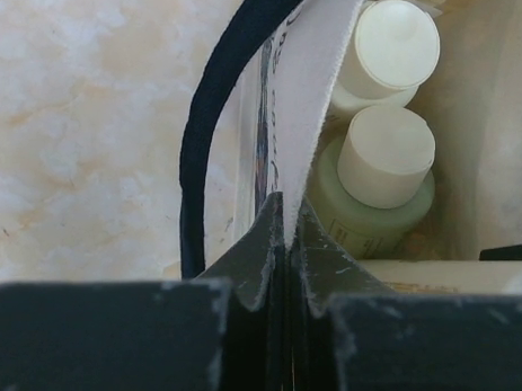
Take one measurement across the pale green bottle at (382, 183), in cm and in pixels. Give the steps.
Actual span ~ 6.7 cm
Endpoints: (328, 144), (425, 214)
Span in the image = sqrt((425 - 328)**2 + (214 - 144)**2) = 120 px
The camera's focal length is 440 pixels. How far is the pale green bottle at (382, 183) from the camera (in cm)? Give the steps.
Distance = focal length * actual span / span in the image = 440 * 6.7 / 120 = 24.6 cm
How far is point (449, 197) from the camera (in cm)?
25.2
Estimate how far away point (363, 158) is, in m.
0.225
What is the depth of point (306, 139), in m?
0.127
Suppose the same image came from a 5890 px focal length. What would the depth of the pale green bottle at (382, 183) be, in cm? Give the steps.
Distance = focal length * actual span / span in the image = 5890 * 6.7 / 120 = 328.9 cm
